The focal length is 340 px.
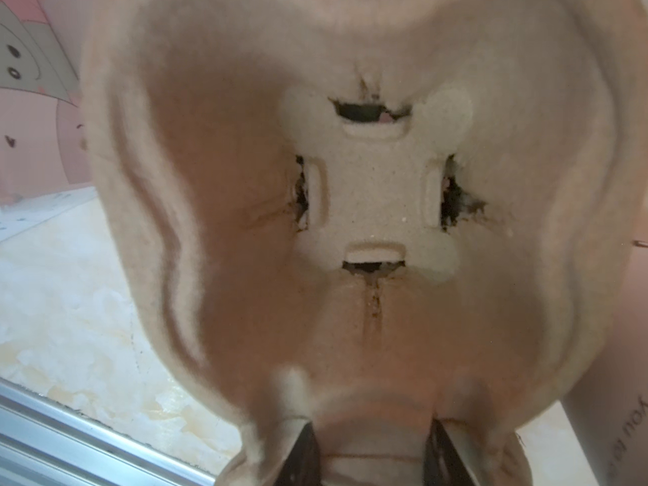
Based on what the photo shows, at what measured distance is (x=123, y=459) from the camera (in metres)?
0.237

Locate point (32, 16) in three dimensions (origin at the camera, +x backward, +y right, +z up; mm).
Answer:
(-159, -119, 88)

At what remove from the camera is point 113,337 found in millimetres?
208

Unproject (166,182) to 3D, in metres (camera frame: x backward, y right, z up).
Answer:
(-0.073, -0.031, 0.011)

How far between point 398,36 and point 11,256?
236mm

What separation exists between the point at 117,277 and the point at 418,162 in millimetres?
172

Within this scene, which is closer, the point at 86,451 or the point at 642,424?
the point at 642,424

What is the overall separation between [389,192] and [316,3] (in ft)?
0.193

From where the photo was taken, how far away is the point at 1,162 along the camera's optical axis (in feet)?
0.425

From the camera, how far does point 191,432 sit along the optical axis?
0.711ft

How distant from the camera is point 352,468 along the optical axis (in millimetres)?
88

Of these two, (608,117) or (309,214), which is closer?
(608,117)

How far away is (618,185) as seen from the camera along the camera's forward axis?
58 millimetres

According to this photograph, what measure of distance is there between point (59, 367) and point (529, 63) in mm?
272

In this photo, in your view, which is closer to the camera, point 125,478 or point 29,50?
point 29,50

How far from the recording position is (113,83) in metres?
0.066

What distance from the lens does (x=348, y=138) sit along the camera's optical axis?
0.103 meters

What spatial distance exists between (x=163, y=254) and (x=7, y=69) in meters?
0.121

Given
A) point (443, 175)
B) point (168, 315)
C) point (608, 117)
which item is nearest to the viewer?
point (608, 117)

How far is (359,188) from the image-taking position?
4.26 inches

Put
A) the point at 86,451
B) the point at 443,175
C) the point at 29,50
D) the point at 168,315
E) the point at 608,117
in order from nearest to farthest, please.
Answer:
the point at 608,117
the point at 168,315
the point at 443,175
the point at 29,50
the point at 86,451

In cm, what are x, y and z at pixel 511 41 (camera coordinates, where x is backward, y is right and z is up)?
(-6.0, 3.6, 3.6)
